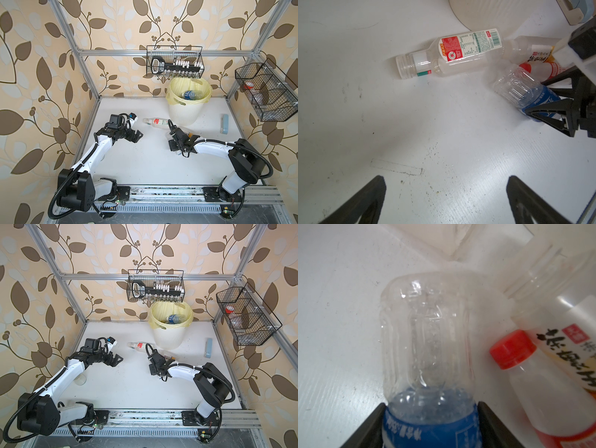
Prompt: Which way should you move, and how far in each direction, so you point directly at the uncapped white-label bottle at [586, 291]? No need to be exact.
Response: right by 87 millimeters; up by 75 millimeters

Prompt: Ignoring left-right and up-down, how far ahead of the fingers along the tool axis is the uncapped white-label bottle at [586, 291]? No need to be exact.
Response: 13 millimeters

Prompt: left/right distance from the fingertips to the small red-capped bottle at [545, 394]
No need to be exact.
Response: right by 77 millimeters

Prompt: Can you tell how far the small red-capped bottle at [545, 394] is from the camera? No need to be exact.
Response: 89 millimeters

